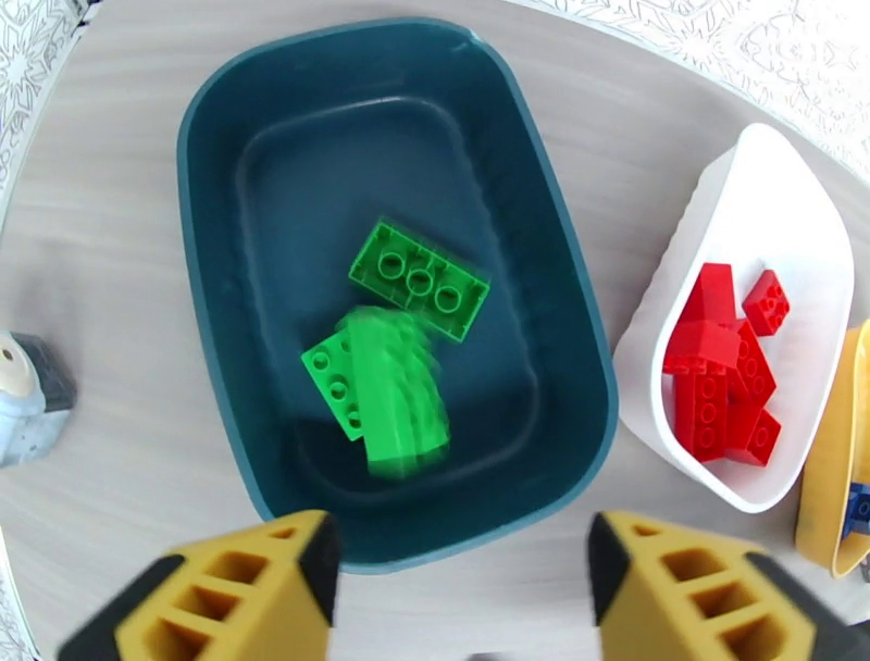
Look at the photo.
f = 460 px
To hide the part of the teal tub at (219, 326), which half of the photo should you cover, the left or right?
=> left
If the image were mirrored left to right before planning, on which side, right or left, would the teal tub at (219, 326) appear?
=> right
